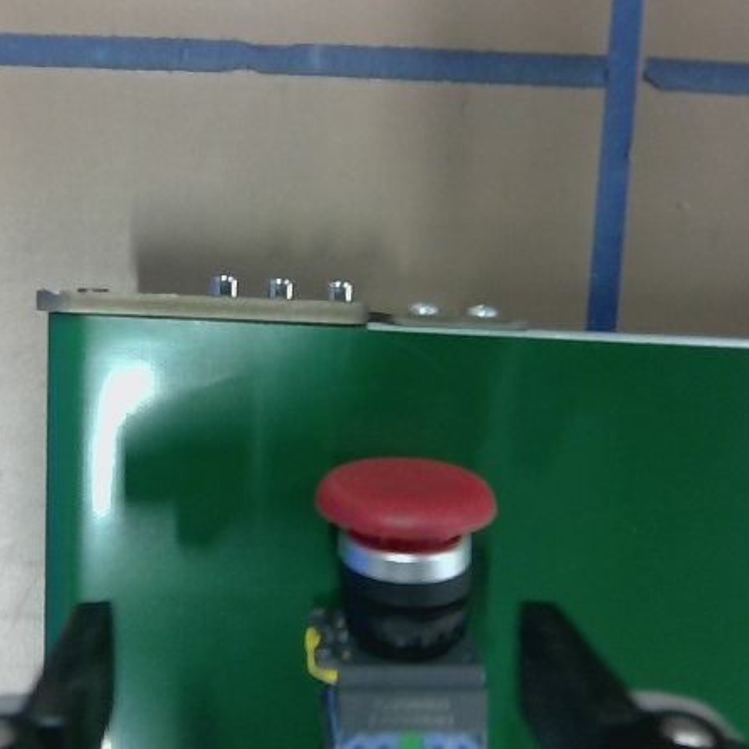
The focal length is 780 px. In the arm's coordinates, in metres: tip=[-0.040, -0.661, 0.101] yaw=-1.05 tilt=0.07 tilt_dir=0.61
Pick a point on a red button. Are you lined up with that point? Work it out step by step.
Red button: pixel (400, 504)
Spot straight below the gripper: (316, 569)
Gap right in the picture ≈ 0.020 m
Gap up in the picture ≈ 0.021 m
Picture right, in the arm's axes = (cos(yaw), sin(yaw)) = (cos(-1.05), sin(-1.05)) = (0.498, -0.867)
Picture up, in the arm's axes = (-sin(yaw), cos(yaw)) = (0.867, 0.498)
Move = gap right × picture right + gap up × picture up = 0.020 × (0.498, -0.867) + 0.021 × (0.867, 0.498) = (0.028, -0.007) m
New position = tip + move = (-0.040, -0.661) + (0.028, -0.007) = (-0.012, -0.668) m
Length of the move = √(0.028² + (-0.007)²) = 0.029 m
Lined up (within 0.02 m)? 0.029 ≥ 0.02, so no
